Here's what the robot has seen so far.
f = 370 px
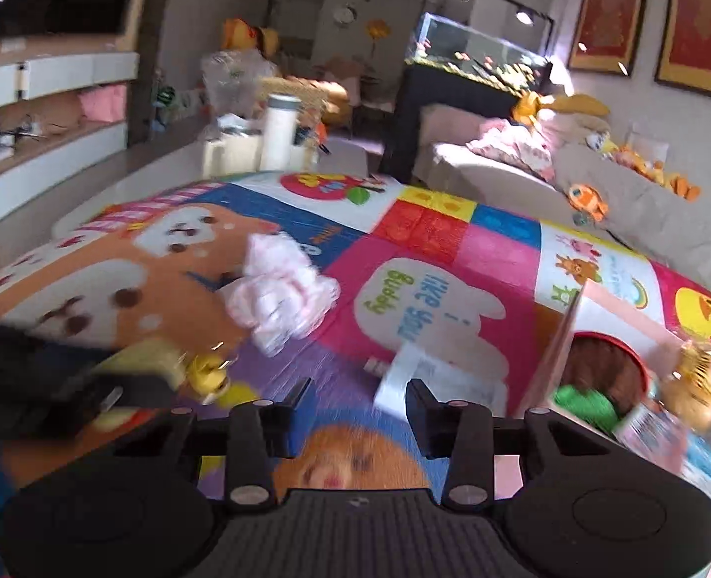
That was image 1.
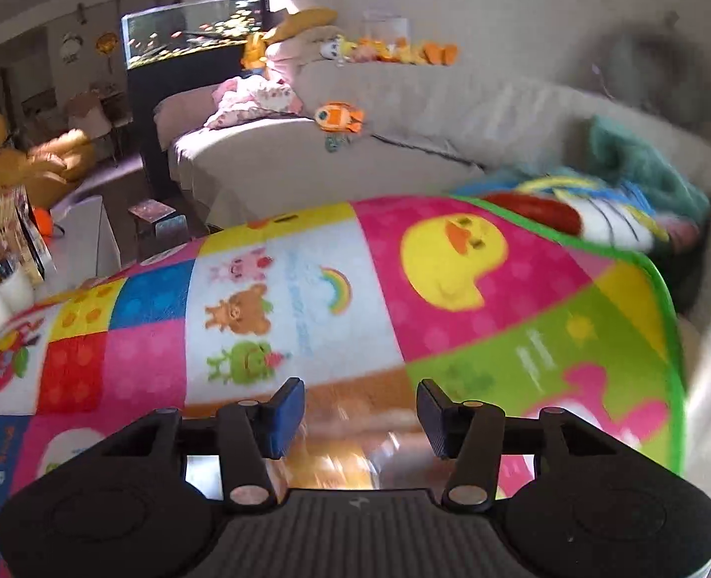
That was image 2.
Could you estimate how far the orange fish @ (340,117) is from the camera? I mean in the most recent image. 1267 millimetres
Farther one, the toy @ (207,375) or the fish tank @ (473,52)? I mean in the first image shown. The fish tank
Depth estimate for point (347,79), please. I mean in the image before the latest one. 3336 millimetres
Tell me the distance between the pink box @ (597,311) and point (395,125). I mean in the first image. 2238 millimetres
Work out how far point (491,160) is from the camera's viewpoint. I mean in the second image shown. 910 millimetres
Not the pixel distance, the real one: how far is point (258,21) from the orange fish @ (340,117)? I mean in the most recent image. 1395 millimetres
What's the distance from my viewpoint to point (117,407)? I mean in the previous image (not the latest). 115 millimetres
